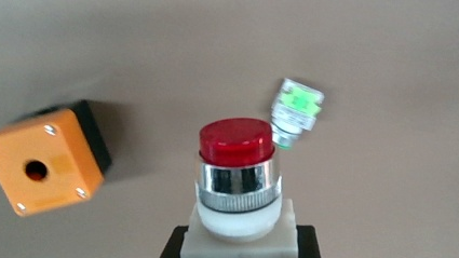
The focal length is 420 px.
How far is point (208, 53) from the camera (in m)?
0.399
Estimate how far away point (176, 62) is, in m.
0.401
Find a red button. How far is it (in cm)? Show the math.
Pixel: (232, 143)
Edges: (200, 142), (272, 142)
Size in pixels = 272 - 200 = 72 px
Physical size: about 2.2 cm
Depth = focal length * physical size / size in pixels = 420 * 2.2 / 72 = 12.8 cm
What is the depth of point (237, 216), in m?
0.128
